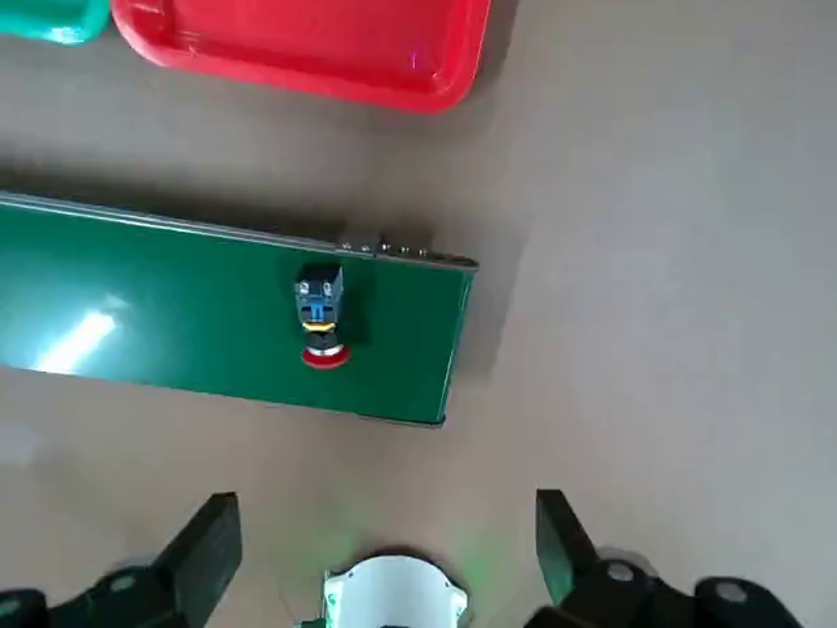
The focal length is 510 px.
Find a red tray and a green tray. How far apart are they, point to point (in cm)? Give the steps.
Red tray: pixel (390, 52), depth ≈ 39.0 cm
Green tray: pixel (114, 295), depth ≈ 41.2 cm
Offset in the image plane ≈ 29.4 cm
Depth offset = 41.2 − 39.0 = 2.2 cm
Total distance = √(offset in the image plane² + depth offset²) = √(29.4² + 2.2²) = 29.5 cm
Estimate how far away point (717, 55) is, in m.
0.39
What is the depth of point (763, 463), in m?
0.57
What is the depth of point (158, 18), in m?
0.37
